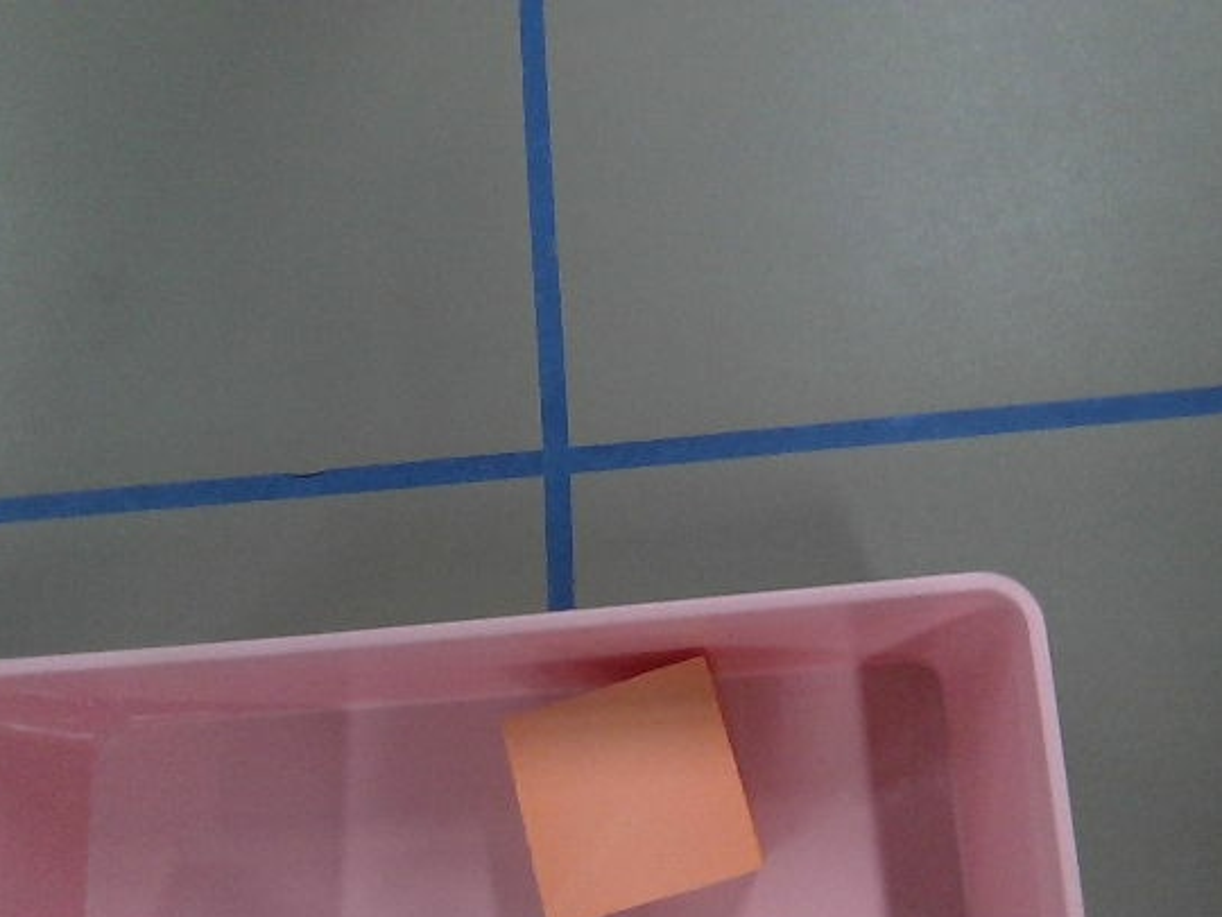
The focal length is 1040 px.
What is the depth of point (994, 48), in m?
0.400
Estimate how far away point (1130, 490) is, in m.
0.361
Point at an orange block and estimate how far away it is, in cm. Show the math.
Location: (630, 791)
Opposite edges: (526, 823), (735, 763)
Size in the image = √((735 − 526)² + (823 − 763)²) = 217 px
Actual size ≈ 6.2 cm
Distance = focal length × actual size / size in the image = 1040 × 6.2 / 217 = 29.7 cm
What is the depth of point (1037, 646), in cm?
25.3
